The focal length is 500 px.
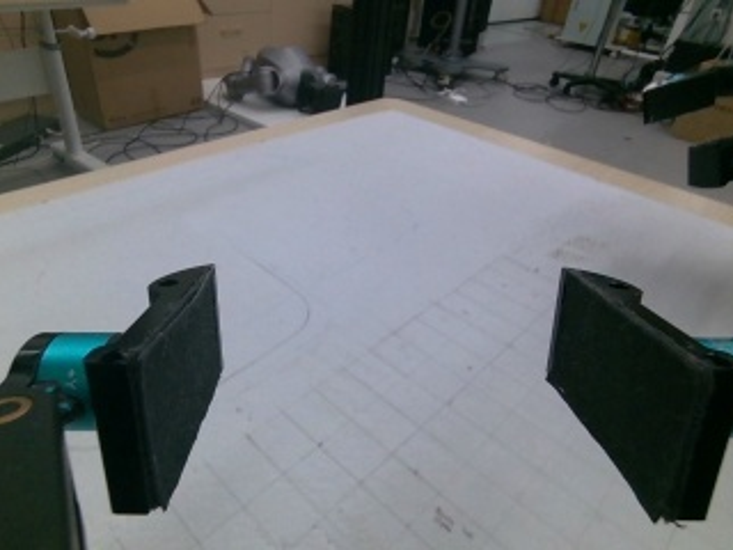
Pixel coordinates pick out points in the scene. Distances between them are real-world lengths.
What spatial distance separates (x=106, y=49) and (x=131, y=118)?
304 mm

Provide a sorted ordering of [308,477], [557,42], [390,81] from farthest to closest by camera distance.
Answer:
[557,42], [390,81], [308,477]

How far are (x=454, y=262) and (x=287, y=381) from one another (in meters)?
0.151

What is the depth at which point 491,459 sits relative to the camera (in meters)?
0.212

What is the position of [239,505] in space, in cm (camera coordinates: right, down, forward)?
(-4.8, 8.6, 18.3)

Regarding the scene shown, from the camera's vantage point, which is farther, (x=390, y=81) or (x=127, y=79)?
(x=390, y=81)

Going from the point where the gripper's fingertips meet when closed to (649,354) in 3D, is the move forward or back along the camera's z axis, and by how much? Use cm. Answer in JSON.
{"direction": "back", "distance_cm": 3.7}

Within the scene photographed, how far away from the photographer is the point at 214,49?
2.665m

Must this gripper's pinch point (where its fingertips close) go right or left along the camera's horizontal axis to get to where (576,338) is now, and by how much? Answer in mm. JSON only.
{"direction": "right", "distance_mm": 38}

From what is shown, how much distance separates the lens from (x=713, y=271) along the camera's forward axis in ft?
1.178

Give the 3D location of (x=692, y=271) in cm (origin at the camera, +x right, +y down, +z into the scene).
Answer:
(22.6, -0.2, 35.6)

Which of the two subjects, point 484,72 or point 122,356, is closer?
point 122,356

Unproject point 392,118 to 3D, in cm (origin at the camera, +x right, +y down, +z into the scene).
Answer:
(3.0, -18.1, 57.7)

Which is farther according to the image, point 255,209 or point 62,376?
point 255,209

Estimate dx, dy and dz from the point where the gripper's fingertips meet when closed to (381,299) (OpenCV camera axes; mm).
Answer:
(6, 7, 181)

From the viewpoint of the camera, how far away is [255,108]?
239.7 cm

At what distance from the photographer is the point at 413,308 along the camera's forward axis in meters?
0.291

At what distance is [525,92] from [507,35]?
193.5 cm

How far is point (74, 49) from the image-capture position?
6.460 ft

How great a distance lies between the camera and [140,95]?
7.108 ft

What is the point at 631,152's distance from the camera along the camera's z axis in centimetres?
246.8

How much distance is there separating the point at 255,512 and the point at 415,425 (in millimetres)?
78

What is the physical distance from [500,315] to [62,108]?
1.836 metres

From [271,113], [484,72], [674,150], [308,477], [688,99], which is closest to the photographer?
[308,477]

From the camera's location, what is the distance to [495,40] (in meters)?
4.546

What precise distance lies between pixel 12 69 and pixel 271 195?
1647 millimetres

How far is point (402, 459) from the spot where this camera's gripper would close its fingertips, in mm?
117
